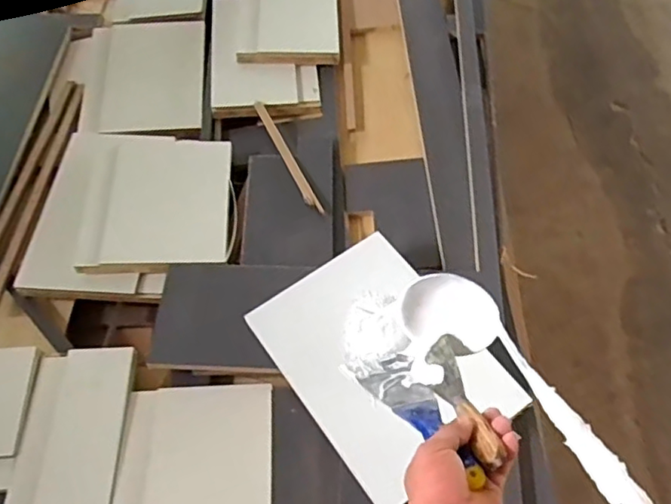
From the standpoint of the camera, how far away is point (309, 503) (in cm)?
82.4

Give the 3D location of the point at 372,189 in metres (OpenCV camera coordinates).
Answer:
(0.071, -0.119, 1.149)

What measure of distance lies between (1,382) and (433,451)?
0.725 meters

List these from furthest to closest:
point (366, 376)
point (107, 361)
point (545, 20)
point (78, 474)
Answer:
point (545, 20), point (107, 361), point (78, 474), point (366, 376)

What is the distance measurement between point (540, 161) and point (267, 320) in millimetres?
1215

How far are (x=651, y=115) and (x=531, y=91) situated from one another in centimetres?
39.6

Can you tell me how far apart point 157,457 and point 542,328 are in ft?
3.485

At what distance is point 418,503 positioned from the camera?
1.645 feet

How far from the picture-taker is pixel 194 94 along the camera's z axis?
1.362 meters

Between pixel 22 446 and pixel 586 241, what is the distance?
56.79 inches

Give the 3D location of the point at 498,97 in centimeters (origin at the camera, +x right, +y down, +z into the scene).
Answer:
(51.5, -48.7, 190.2)

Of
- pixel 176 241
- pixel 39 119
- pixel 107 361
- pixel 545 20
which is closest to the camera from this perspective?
pixel 107 361

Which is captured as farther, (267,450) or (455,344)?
(267,450)

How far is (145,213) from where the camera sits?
1116mm

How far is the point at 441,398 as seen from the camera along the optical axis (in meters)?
0.629

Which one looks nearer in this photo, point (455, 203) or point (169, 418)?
point (169, 418)

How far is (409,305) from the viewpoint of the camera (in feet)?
2.210

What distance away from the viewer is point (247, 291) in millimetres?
1009

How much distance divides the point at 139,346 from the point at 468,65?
86.8cm

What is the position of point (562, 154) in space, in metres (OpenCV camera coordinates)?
(0.677, -0.292, 1.803)

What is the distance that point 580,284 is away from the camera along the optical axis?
160.7 centimetres

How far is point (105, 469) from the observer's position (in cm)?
85.8

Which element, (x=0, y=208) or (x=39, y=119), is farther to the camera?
(x=39, y=119)
